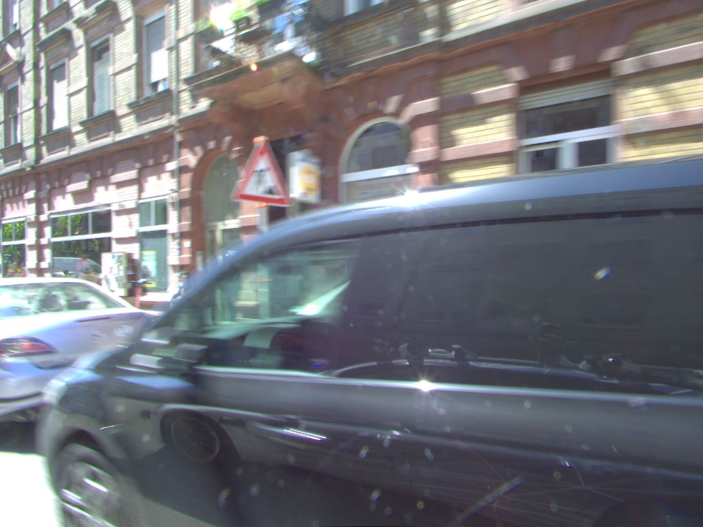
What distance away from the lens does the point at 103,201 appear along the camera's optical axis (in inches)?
469

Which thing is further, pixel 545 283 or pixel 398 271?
pixel 398 271

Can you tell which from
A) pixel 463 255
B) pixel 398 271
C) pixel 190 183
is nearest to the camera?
pixel 463 255

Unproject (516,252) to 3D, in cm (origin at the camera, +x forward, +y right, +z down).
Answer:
(124, 48, -3)

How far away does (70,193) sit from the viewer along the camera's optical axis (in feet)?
42.1

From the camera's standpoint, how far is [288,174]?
288 inches

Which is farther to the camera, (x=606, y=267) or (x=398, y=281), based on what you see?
(x=398, y=281)

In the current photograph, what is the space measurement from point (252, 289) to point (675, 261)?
1.38 meters

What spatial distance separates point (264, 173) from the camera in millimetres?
8981

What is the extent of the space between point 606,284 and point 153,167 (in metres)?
11.1

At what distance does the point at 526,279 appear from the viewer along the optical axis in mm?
1139

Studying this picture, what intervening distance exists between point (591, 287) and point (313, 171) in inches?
264

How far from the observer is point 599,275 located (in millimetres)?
1125

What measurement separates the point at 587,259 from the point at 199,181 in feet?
33.2

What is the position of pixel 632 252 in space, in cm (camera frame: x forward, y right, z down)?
(112, 74, -3)

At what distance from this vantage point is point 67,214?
12957 mm

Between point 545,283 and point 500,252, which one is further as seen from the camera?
point 500,252

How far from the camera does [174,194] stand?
979 cm

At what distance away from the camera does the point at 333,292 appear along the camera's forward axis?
1.58 metres

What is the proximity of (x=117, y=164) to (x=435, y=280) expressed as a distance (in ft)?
39.9

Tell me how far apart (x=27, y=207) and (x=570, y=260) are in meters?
17.0

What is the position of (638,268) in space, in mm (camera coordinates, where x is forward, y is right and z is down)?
(1075, 733, 13)

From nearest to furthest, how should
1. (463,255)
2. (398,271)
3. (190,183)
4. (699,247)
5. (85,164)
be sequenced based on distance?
(699,247), (463,255), (398,271), (190,183), (85,164)
